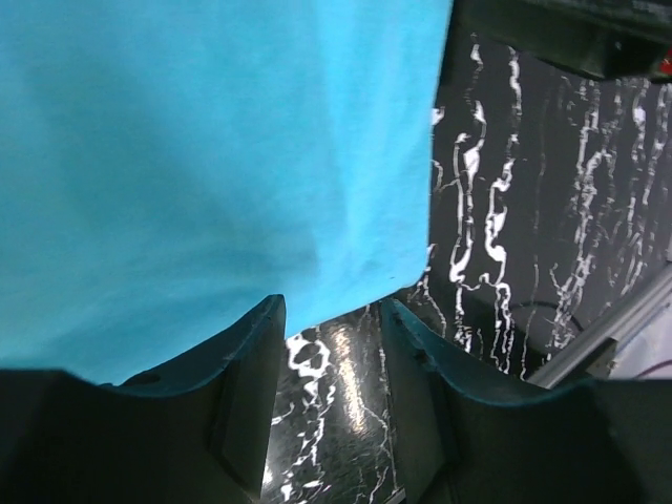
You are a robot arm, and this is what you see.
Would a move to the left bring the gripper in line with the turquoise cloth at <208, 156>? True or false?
true

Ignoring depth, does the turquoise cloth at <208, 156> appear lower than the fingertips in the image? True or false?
false

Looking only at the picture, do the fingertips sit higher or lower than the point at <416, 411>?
higher

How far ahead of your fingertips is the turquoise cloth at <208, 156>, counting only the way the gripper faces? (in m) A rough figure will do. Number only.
0.03

